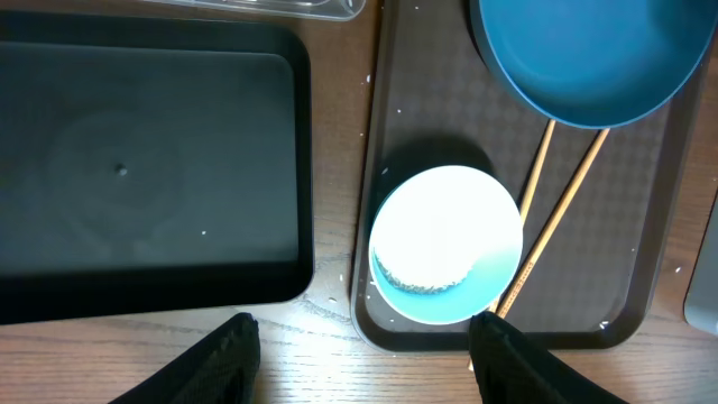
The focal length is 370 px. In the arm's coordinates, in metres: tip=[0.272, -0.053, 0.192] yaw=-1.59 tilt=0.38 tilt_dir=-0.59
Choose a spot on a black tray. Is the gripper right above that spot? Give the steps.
Black tray: pixel (155, 125)
Where the gripper would land: (309, 214)
Gap right in the picture ≈ -0.107 m
Gap up in the picture ≈ 0.064 m
Picture right, in the arm's axes = (cos(yaw), sin(yaw)) = (cos(-1.59), sin(-1.59)) = (-0.019, -1.000)
Picture up, in the arm's axes = (-sin(yaw), cos(yaw)) = (1.000, -0.019)
Move = gap right * picture right + gap up * picture up = -0.107 * (-0.019, -1.000) + 0.064 * (1.000, -0.019) = (0.066, 0.106) m
Target = tip + move = (0.272, -0.053) + (0.066, 0.106) = (0.338, 0.053) m
Distance to move = sqrt(0.066^2 + 0.106^2) = 0.125 m
Lined up (within 0.02 m)? 0.125 >= 0.02, so no
